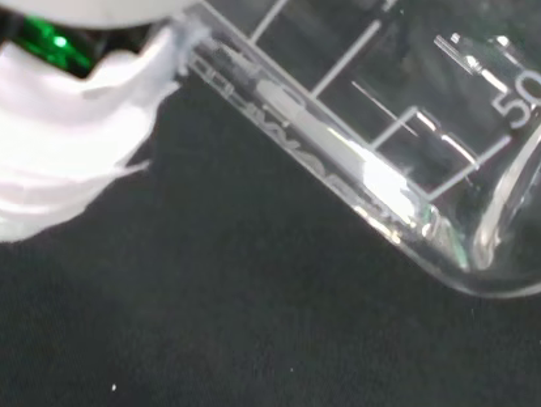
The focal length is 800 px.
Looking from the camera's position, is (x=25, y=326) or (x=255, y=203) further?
(x=255, y=203)

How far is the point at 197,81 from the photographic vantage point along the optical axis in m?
0.252

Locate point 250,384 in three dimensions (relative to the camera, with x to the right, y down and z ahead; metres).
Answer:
(-0.006, 0.051, 0.224)

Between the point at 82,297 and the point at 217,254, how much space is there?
0.041 m

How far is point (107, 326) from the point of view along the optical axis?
217 millimetres

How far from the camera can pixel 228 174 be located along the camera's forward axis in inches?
9.62

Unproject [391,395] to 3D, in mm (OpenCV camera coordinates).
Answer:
(35, 57, 236)

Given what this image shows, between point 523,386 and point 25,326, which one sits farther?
point 523,386

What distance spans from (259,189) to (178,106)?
3.6 cm

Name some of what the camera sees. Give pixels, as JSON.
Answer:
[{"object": "held beaker", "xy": [429, 107]}]

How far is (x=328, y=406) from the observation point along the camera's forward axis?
22.9 cm

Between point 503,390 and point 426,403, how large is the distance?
0.027 meters

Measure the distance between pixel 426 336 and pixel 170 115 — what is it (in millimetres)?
104

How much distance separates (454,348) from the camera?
248mm

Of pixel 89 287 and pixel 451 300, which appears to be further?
pixel 451 300

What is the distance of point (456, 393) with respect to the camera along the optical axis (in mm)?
243

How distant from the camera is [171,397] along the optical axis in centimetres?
21.6

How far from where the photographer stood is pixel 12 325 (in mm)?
209
